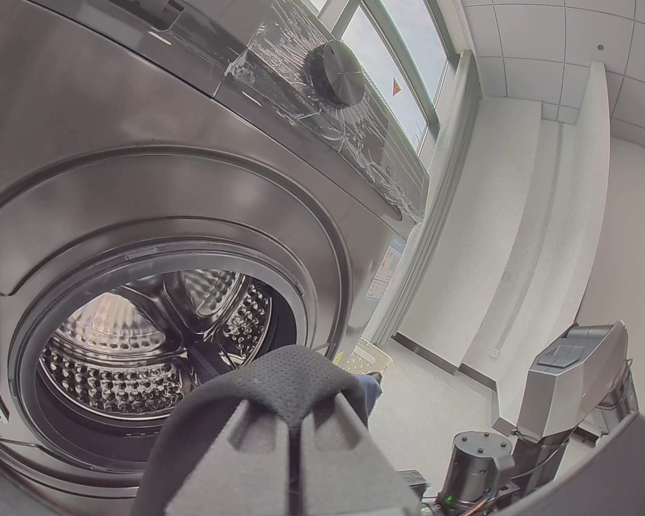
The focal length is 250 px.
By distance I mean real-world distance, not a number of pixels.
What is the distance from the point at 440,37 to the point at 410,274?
2114mm

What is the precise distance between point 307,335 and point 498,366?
260.6 cm

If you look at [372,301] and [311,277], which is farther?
[372,301]

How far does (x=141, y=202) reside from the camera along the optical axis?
0.131m

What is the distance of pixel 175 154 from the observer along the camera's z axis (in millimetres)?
131

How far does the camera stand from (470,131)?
2.157m

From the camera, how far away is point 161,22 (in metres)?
0.082

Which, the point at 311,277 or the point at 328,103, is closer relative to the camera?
the point at 328,103

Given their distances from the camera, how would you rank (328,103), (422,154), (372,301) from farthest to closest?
(422,154) > (372,301) > (328,103)

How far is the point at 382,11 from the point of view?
1.029 m

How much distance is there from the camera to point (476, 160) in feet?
7.192

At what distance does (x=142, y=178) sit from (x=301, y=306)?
8.14 inches

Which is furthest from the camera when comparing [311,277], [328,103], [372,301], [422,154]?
[422,154]

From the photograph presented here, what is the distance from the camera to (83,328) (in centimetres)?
33.8

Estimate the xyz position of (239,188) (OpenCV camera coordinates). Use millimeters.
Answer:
(-63, -52, 177)

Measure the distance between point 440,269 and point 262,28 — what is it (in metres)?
2.481

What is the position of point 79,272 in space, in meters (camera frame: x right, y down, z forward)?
(-0.149, 0.015, 0.112)

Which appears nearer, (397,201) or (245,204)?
(245,204)

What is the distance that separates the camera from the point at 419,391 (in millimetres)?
1552

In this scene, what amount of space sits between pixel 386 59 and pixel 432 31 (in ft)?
2.786

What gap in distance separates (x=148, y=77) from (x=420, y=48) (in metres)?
2.220

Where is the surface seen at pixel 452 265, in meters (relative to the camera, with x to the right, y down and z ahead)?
(1.214, 0.092, 2.242)

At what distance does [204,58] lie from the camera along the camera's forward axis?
0.357ft
